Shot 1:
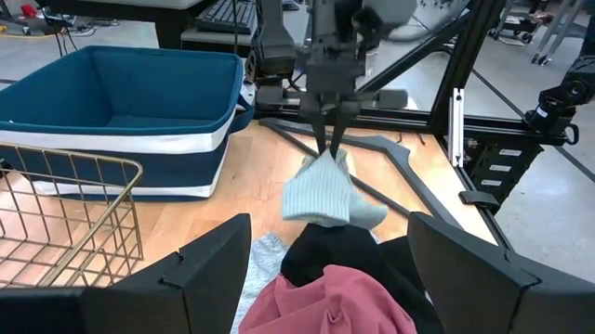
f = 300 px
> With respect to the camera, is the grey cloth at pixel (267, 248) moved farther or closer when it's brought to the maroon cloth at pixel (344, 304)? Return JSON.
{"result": "closer"}
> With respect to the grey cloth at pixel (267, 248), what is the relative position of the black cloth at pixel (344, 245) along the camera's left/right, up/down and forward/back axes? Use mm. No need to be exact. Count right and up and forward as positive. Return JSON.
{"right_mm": 82, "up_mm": 22, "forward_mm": -73}
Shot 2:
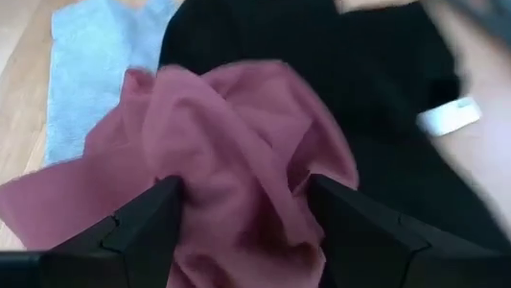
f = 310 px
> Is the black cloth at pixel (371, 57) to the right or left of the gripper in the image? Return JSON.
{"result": "right"}
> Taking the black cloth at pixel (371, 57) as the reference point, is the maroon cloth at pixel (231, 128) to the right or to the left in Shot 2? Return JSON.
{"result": "left"}
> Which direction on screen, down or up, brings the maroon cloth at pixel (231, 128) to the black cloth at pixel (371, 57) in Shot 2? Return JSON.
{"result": "up"}
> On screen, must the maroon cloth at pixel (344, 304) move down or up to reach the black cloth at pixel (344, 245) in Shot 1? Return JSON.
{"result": "up"}
